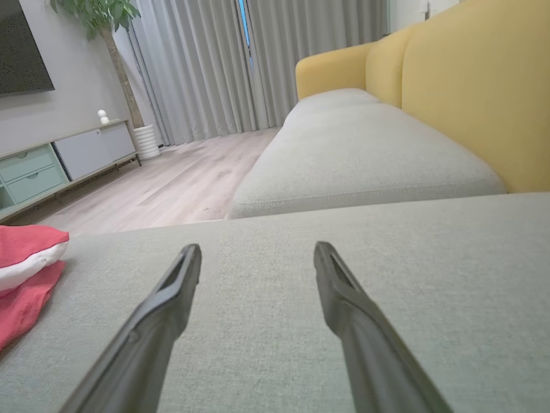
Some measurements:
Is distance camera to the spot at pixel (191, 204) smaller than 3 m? yes
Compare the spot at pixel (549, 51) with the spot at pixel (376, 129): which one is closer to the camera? the spot at pixel (549, 51)
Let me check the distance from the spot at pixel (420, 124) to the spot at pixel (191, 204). 1.198 m
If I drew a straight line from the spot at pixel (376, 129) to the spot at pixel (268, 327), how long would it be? 0.765 m
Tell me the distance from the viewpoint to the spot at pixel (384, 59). 1.704 m
